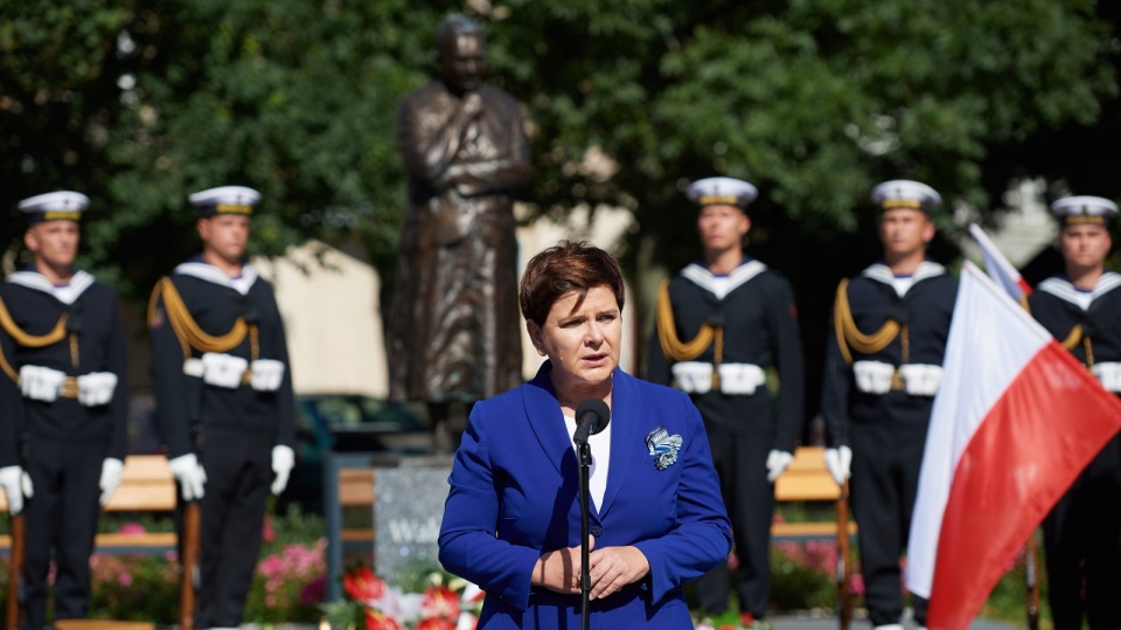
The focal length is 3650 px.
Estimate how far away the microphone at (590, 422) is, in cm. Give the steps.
Opposite edges: (586, 399), (586, 440)
Actual size across the view ≈ 9.6 cm
Apparent size = 440 − 399 = 41 px
Distance = focal length × actual size ÷ apparent size = 3650 × 9.6 ÷ 41 = 854.6 cm
